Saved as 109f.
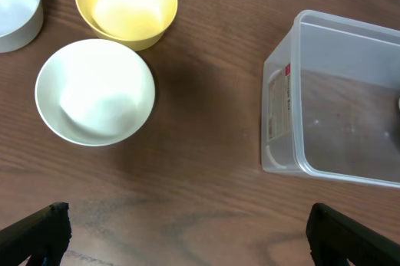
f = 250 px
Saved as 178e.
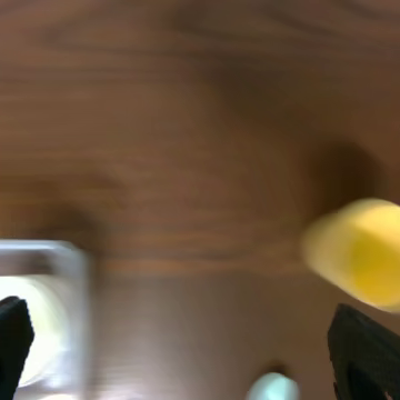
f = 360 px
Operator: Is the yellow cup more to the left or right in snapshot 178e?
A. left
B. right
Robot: B.
